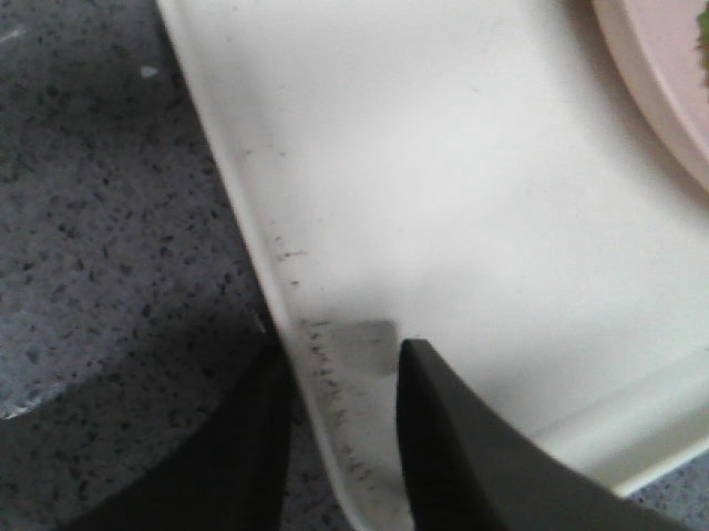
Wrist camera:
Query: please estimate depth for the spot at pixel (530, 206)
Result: The camera is 139mm from the spot at pixel (530, 206).
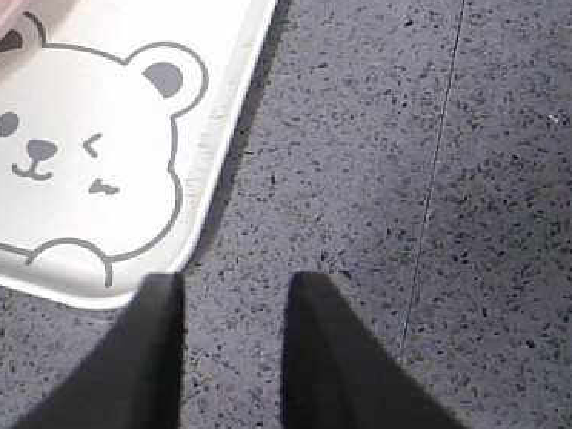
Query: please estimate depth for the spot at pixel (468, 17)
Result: The camera is 300mm from the spot at pixel (468, 17).
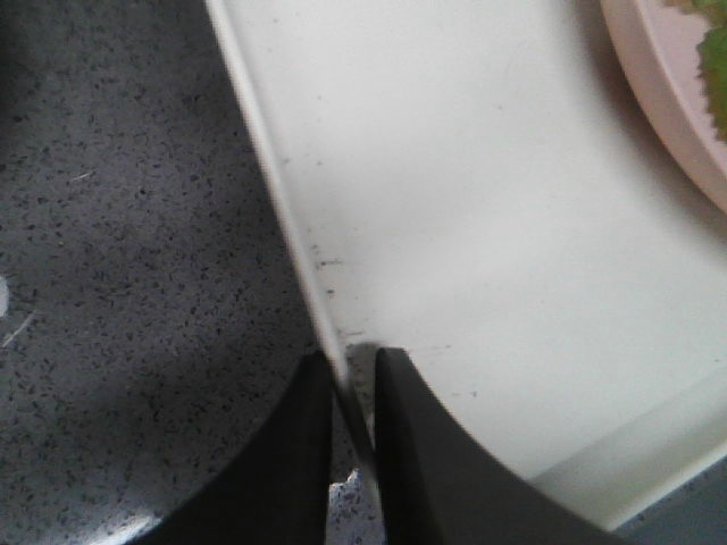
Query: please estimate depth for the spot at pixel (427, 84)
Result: The camera is 139mm from the spot at pixel (427, 84).
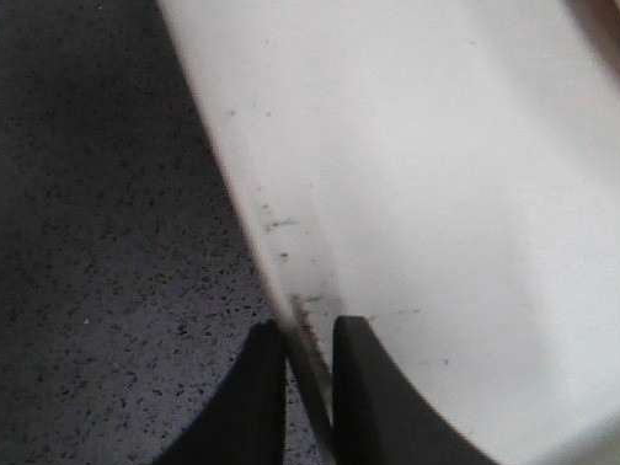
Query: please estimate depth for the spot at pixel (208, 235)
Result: The camera is 263mm from the spot at pixel (208, 235).
